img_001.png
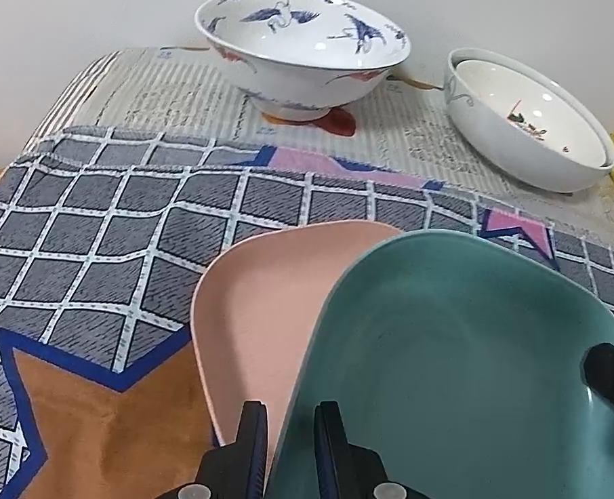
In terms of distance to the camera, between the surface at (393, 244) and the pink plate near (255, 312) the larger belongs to the pink plate near (255, 312).
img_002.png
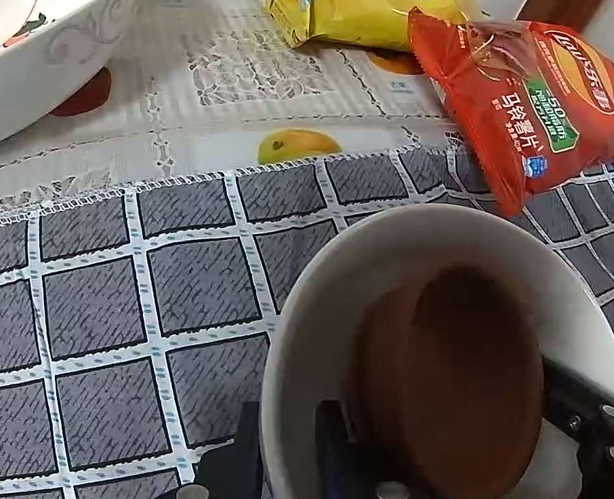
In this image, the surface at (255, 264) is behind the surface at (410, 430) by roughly 7.3 centimeters.
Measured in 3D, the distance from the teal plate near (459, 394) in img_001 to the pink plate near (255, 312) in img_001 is 11.9 centimeters.
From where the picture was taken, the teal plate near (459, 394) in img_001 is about 14.0 centimeters away.
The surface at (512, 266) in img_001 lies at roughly 14.4 centimeters from the camera.
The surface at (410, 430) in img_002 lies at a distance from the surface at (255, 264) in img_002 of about 9.2 centimeters.
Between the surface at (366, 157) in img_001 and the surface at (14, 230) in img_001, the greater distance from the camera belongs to the surface at (366, 157) in img_001.
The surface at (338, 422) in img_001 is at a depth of 10.2 centimeters.
